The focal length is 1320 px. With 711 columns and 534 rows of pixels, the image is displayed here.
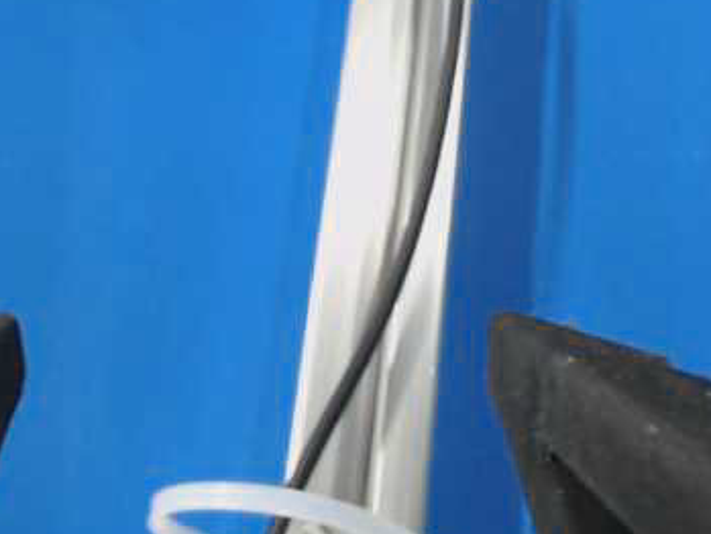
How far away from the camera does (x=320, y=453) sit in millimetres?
268

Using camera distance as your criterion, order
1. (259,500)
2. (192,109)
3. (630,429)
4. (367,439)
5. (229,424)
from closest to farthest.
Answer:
1. (630,429)
2. (259,500)
3. (367,439)
4. (229,424)
5. (192,109)

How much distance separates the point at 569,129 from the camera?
34.0cm

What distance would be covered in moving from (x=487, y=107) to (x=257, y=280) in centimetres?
7.5

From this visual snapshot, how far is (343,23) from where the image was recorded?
35.3 centimetres

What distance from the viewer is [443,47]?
1.005 feet

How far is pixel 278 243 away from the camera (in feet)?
1.064

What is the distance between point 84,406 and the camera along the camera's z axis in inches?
12.01

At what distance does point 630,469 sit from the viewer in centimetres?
10.9

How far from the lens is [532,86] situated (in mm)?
345

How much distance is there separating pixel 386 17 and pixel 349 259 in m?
0.061

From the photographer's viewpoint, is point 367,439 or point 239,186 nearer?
point 367,439

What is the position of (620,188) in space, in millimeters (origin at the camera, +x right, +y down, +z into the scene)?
(65, -19, 333)

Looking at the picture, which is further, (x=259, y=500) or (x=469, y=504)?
(x=469, y=504)

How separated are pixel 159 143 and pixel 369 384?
97 millimetres

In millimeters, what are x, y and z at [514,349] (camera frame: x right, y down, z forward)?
(17, 9, 147)

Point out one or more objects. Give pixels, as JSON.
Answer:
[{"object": "wire", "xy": [359, 363]}]

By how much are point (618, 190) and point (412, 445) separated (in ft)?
0.326
